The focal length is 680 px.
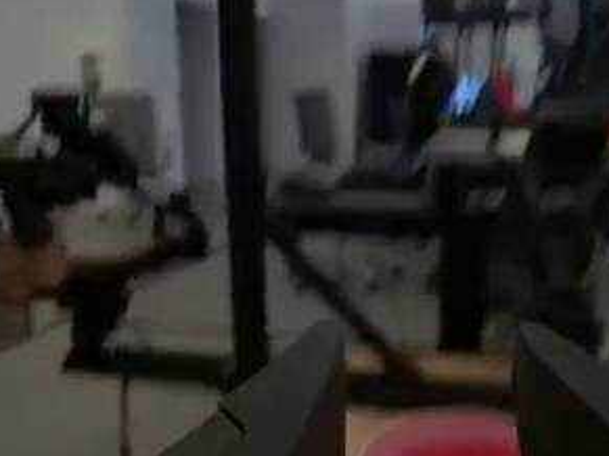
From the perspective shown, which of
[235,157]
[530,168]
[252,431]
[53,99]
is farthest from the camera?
[53,99]

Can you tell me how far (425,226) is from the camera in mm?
1116

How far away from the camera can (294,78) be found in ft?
16.127

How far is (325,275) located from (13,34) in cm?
532.6

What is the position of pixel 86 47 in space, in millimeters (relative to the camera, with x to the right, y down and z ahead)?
(-1670, -1401, 5444)

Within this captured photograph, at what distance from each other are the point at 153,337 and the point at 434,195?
49.4 centimetres

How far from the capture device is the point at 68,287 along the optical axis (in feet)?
3.039

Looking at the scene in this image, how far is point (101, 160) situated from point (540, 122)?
22.25 inches

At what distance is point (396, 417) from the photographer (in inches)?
30.87

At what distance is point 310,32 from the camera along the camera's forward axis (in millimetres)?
4864

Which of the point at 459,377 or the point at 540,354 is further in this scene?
the point at 459,377

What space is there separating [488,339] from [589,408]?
1119 millimetres

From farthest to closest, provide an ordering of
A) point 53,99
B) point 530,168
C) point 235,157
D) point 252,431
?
point 53,99, point 235,157, point 530,168, point 252,431

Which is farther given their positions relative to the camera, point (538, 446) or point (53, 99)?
point (53, 99)

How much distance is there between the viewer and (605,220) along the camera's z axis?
58.9cm

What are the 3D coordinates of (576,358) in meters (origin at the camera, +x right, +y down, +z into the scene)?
(0.035, 0.017, 0.085)

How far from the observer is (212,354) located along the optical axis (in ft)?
3.134

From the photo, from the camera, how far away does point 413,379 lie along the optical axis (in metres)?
0.791

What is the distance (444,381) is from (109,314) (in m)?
0.462

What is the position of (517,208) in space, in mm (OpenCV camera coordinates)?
(195, -18, 608)

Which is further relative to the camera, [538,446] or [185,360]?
[185,360]

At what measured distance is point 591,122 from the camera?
1.950 feet

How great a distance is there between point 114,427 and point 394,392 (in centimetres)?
39.8
